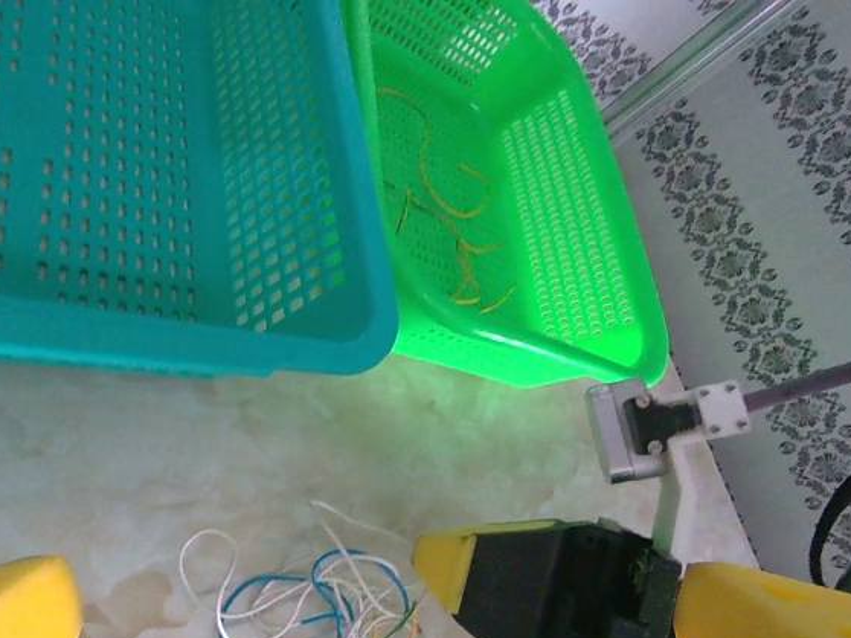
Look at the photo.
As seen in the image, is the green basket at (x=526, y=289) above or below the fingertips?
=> Above.
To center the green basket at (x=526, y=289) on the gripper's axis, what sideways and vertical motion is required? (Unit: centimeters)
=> 12.6 centimetres to the right and 8.8 centimetres down.
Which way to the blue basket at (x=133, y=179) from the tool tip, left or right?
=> Left.
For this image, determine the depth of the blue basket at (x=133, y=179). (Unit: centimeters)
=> 32.5 centimetres.
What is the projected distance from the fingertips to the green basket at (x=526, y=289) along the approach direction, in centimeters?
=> 41.8 centimetres.
